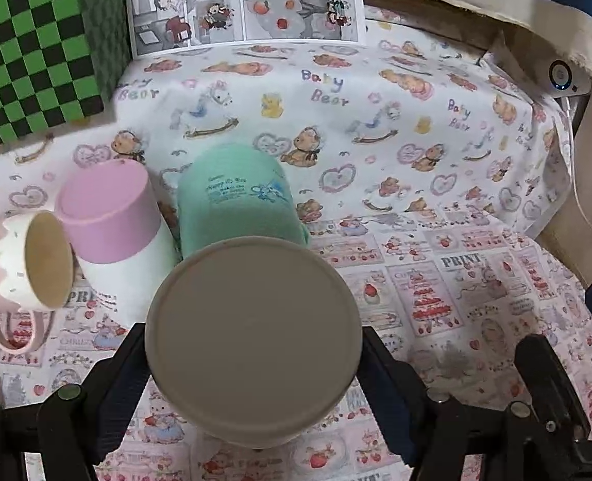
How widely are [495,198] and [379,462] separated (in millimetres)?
347

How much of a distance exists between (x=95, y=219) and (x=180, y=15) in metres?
0.198

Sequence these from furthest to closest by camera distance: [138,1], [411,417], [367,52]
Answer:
[367,52], [138,1], [411,417]

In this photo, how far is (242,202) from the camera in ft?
0.629

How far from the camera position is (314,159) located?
0.249 meters

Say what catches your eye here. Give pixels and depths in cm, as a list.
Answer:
- frosting-rimmed mug (15,262): 15.4 cm
- green cup (236,205): 19.0 cm
- grey cup (253,345): 9.1 cm
- printed cloth (433,190): 32.1 cm
- pink-and-white cup (113,226): 15.2 cm

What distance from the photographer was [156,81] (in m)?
0.177

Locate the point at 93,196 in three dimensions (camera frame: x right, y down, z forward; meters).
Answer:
(-0.117, -0.027, 0.156)

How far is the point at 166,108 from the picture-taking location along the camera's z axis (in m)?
0.182

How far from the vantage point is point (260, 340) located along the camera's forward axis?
92 millimetres

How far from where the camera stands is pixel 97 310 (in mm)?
217

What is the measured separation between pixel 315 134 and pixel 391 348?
17.1 cm

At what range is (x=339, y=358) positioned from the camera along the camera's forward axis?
3.63 inches

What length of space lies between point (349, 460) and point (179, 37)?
1.148 ft

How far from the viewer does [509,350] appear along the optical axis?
0.226 metres

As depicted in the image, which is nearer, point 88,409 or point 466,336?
point 88,409

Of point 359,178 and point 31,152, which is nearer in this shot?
point 31,152

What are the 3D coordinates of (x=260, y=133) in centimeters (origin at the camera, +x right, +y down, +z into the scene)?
(-2.4, -7.7, 21.8)
